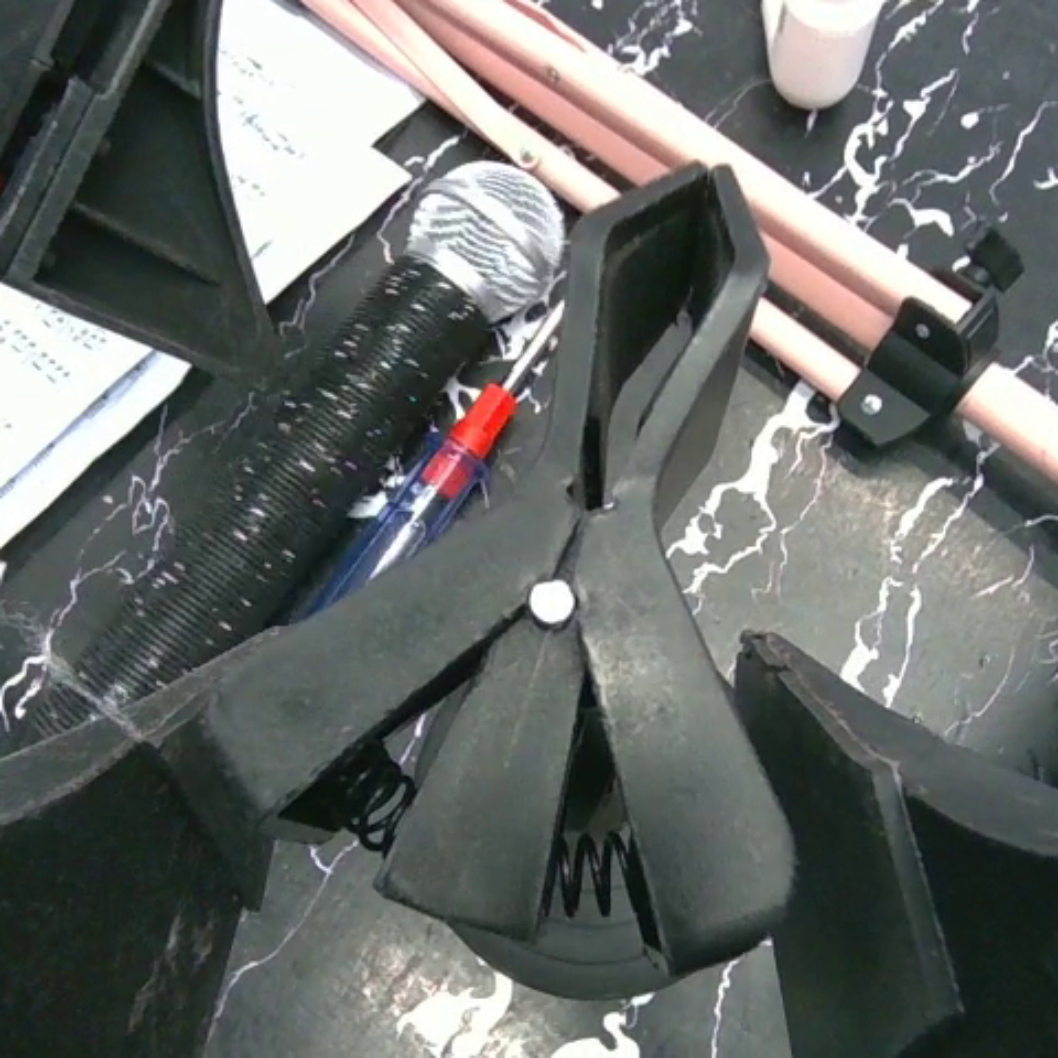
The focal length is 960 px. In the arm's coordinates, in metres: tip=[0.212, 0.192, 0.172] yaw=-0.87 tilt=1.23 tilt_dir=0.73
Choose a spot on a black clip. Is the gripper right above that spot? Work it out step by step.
Black clip: pixel (929, 358)
Spot straight below the gripper: (513, 652)
Gap right in the picture ≈ 0.112 m
Gap up in the picture ≈ 0.116 m
Picture right, in the arm's axes = (cos(yaw), sin(yaw)) = (cos(-0.87), sin(-0.87)) = (0.645, -0.764)
Picture up, in the arm's axes = (-sin(yaw), cos(yaw)) = (0.764, 0.645)
Move = gap right × picture right + gap up × picture up = 0.112 × (0.645, -0.764) + 0.116 × (0.764, 0.645) = (0.161, -0.011) m
Target = tip + move = (0.212, 0.192) + (0.161, -0.011) = (0.373, 0.181) m
Length of the move = √(0.161² + (-0.011)²) = 0.161 m
Lined up (within 0.02 m)? 0.161 ≥ 0.02, so no
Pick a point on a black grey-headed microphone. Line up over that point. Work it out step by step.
Black grey-headed microphone: pixel (474, 270)
Spot straight below the gripper: (513, 652)
Gap right in the picture ≈ -0.029 m
Gap up in the picture ≈ 0.159 m
Picture right, in the arm's axes = (cos(yaw), sin(yaw)) = (cos(-0.87), sin(-0.87)) = (0.645, -0.764)
Picture up, in the arm's axes = (-sin(yaw), cos(yaw)) = (0.764, 0.645)
Move = gap right × picture right + gap up × picture up = -0.029 × (0.645, -0.764) + 0.159 × (0.764, 0.645) = (0.103, 0.125) m
Target = tip + move = (0.212, 0.192) + (0.103, 0.125) = (0.315, 0.317) m
Length of the move = √(0.103² + 0.125²) = 0.162 m
Lined up already (within 0.02 m)? 0.162 ≥ 0.02, so no
